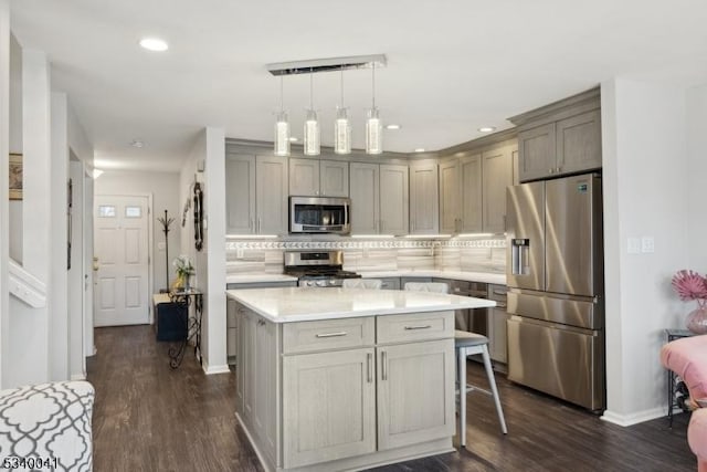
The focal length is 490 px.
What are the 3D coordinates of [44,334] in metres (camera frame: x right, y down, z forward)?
(-1.89, 0.60, 3.00)

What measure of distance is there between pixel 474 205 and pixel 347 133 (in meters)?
3.09

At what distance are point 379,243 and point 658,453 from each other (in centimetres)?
407

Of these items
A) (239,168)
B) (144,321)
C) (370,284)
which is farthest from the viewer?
(144,321)

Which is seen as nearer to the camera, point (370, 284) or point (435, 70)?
point (435, 70)

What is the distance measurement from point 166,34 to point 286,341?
1.79 meters

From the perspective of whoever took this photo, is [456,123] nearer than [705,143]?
No

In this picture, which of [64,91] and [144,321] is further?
[144,321]

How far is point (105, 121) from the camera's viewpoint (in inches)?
180

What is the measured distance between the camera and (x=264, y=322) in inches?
108

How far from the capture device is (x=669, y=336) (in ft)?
11.5

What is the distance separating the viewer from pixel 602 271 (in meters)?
3.60

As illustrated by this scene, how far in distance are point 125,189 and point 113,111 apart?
12.6ft

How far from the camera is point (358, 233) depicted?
19.8ft

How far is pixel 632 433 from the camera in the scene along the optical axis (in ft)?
10.6

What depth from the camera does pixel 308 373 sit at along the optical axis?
2.52 m

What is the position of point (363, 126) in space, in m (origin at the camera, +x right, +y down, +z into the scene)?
(0.10, -1.08, 4.81)

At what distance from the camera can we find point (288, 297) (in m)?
3.13

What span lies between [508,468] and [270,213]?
3.69 m

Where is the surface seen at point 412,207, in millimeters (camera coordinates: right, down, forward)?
(756, -367, 6254)

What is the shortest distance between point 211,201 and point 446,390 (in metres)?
3.06

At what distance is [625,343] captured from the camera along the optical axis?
11.2 feet

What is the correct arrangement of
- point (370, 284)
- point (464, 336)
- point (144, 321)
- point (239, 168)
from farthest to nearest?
point (144, 321)
point (239, 168)
point (370, 284)
point (464, 336)
